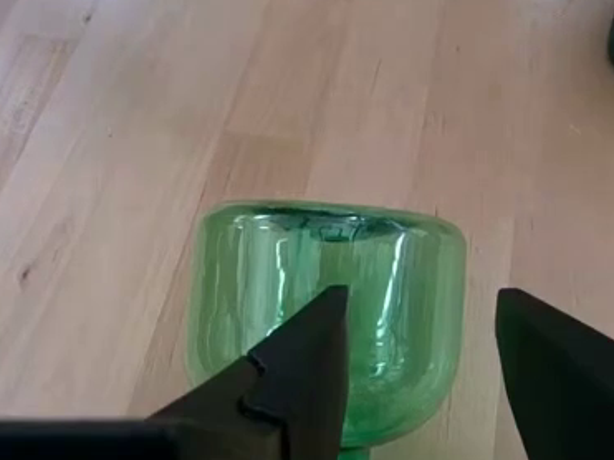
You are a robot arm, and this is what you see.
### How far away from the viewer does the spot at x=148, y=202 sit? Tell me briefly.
25.0 cm or so.

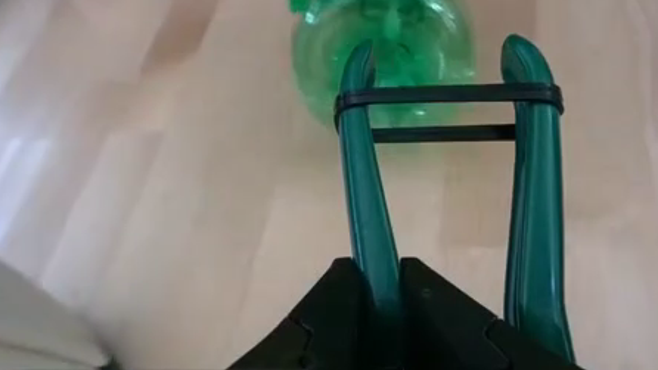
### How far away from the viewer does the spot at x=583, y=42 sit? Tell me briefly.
27.2 cm or so.

